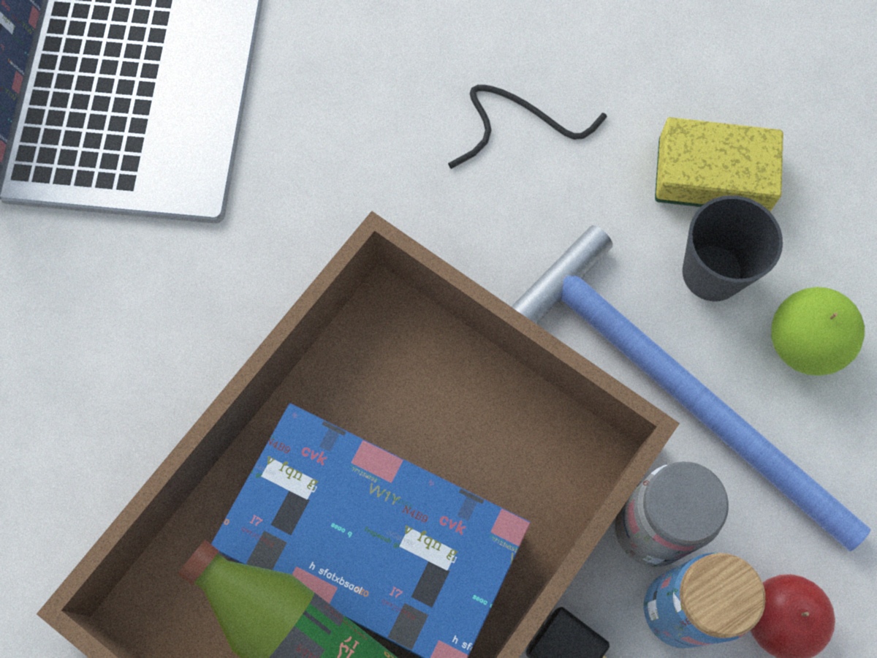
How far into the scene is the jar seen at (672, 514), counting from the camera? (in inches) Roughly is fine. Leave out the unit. 30
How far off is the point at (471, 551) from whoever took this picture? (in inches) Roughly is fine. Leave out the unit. 32
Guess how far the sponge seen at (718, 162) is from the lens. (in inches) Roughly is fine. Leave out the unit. 38
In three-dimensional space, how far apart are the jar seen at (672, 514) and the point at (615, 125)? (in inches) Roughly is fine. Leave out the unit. 16
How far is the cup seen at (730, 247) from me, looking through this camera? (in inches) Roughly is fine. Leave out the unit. 38
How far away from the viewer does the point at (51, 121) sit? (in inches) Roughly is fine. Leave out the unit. 39
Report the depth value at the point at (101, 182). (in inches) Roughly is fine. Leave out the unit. 38
